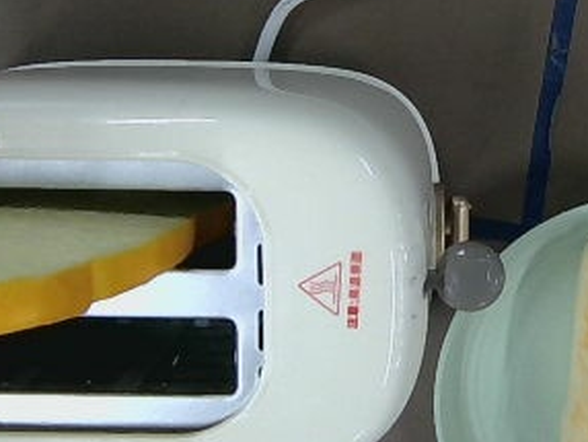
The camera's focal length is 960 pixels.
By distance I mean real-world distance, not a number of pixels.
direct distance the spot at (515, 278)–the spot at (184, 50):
193 millimeters
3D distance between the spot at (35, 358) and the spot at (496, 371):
215 millimeters
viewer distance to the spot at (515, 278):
453 millimeters
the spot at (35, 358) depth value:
366 millimeters
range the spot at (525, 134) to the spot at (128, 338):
204 millimeters
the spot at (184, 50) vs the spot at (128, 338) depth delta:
97 millimeters
